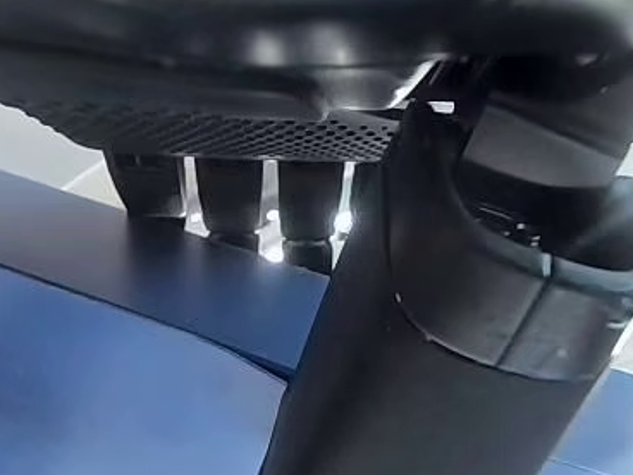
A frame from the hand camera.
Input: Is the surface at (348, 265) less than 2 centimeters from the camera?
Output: no
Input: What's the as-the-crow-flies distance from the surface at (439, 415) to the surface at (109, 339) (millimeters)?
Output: In the real scene, the surface at (439, 415) and the surface at (109, 339) are separated by 72 millimeters, point to point.
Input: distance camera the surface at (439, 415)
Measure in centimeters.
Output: The distance from the camera to the surface at (439, 415) is 5.3 centimeters.
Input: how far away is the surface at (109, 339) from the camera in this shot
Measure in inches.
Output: The camera sees the surface at (109, 339) at a depth of 3.9 inches.
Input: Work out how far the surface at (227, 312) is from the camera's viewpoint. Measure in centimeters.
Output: In camera coordinates, the surface at (227, 312) has a depth of 9.9 centimeters.
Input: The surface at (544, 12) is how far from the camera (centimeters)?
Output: The distance between the lens and the surface at (544, 12) is 4.5 centimeters.
